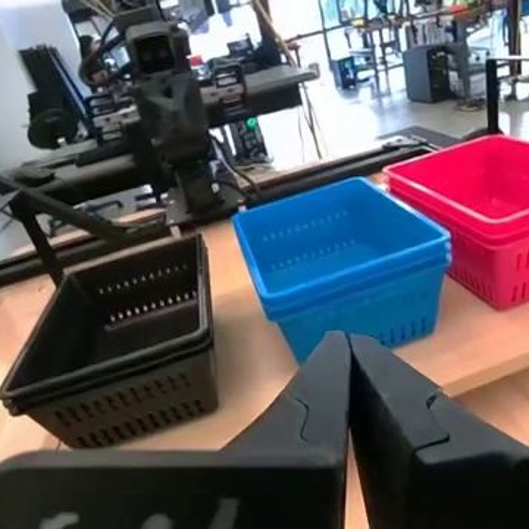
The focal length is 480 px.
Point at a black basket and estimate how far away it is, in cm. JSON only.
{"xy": [110, 379], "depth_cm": 24.6}
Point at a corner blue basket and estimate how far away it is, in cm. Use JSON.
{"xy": [346, 254], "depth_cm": 40.5}
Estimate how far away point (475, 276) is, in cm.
32.5
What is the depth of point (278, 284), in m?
0.396
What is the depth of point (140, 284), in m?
0.387
